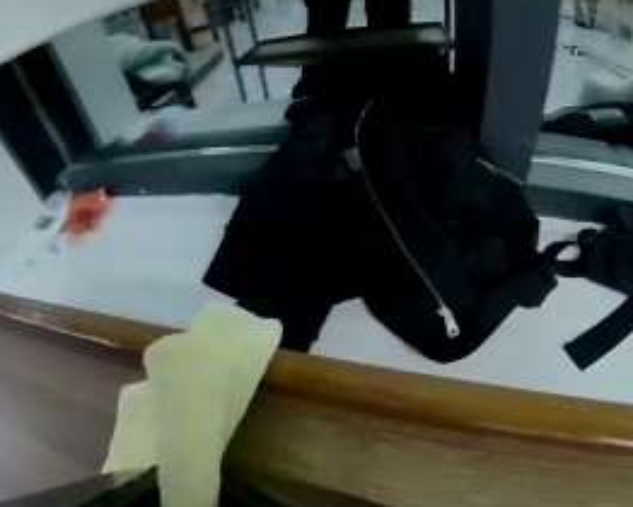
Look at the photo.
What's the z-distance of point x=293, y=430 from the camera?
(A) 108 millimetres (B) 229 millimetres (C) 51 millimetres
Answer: A
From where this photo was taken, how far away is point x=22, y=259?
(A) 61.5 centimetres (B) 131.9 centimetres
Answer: A
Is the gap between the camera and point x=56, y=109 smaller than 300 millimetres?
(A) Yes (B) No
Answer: B
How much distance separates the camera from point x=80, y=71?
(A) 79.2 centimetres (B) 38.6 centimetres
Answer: A
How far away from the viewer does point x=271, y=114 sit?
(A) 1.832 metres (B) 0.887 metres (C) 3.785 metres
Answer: B
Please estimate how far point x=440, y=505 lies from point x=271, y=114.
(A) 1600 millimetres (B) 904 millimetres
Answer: B
